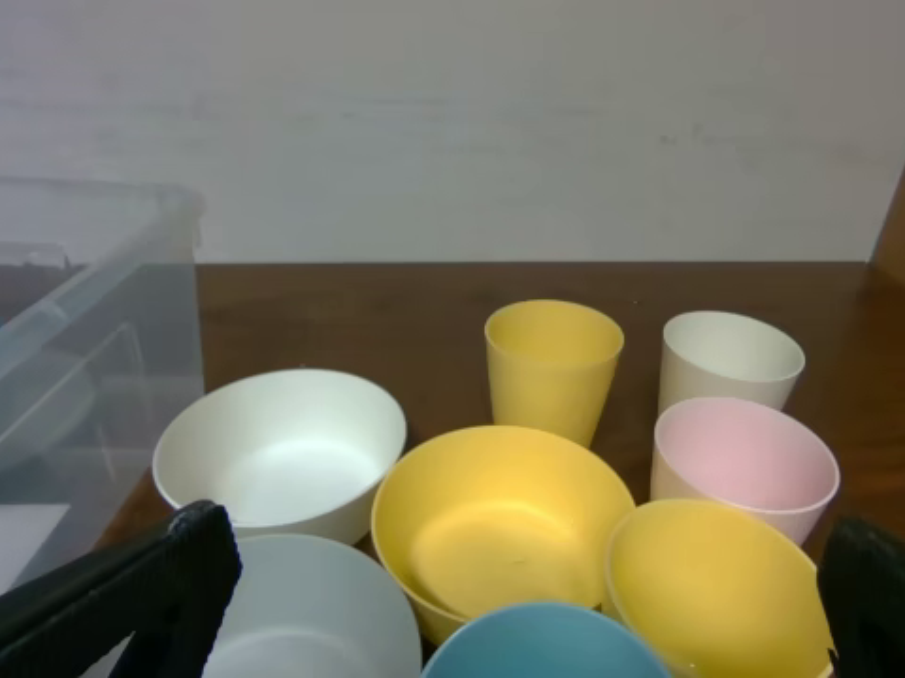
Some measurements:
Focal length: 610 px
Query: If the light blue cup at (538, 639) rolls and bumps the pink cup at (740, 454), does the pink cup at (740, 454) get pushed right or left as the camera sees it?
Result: right
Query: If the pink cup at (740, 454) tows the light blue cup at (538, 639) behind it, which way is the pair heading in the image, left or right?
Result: right
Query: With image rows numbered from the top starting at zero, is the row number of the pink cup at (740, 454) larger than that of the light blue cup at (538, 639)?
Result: no
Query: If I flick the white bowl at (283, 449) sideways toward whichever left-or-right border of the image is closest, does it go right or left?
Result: left
